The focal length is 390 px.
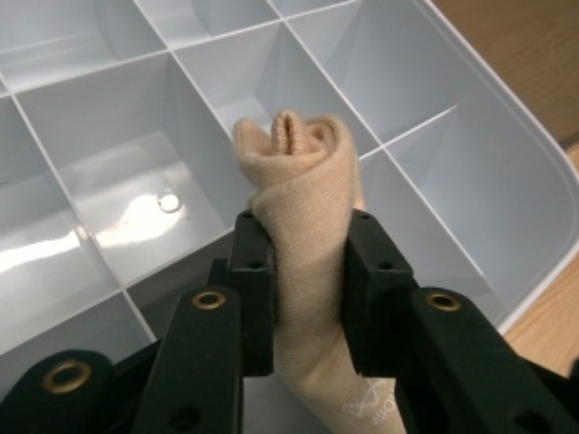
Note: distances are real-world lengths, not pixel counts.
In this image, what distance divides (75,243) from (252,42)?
0.408ft

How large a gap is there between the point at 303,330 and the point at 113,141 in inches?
5.69

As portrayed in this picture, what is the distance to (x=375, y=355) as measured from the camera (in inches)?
3.09

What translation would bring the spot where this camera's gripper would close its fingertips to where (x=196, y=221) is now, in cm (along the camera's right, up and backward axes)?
(-4.8, 0.5, -7.6)

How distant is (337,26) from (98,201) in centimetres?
16.3

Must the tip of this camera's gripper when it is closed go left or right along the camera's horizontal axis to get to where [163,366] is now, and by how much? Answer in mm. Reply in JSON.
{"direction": "left", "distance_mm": 20}

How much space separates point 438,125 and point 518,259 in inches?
2.98

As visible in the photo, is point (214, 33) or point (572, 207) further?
point (214, 33)

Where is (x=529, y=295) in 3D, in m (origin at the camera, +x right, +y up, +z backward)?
(0.083, -0.027, -0.141)

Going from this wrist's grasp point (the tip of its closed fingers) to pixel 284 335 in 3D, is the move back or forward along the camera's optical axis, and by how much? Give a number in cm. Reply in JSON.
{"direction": "back", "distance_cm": 2.3}

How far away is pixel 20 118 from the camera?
13.2 cm

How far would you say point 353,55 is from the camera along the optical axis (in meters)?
0.240

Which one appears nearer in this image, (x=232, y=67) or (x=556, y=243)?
(x=556, y=243)

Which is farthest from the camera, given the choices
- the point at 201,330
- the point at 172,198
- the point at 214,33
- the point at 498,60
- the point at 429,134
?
the point at 498,60

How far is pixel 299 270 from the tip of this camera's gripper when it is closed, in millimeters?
26

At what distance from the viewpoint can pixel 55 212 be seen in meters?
0.169

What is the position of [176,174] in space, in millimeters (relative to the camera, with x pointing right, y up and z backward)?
(-58, 22, -197)

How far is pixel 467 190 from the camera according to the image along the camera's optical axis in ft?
0.721

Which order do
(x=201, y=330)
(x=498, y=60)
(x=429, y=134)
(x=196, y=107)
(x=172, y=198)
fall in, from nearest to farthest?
1. (x=201, y=330)
2. (x=196, y=107)
3. (x=172, y=198)
4. (x=429, y=134)
5. (x=498, y=60)

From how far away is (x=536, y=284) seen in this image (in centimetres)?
14.6

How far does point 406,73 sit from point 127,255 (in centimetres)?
17.4

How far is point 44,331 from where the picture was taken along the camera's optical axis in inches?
4.14

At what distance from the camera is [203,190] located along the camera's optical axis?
0.196 meters

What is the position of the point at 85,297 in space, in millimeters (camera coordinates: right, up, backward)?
(-86, -34, -161)

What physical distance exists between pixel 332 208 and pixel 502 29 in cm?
36.7

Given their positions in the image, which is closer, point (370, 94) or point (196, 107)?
point (196, 107)

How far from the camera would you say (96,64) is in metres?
0.208
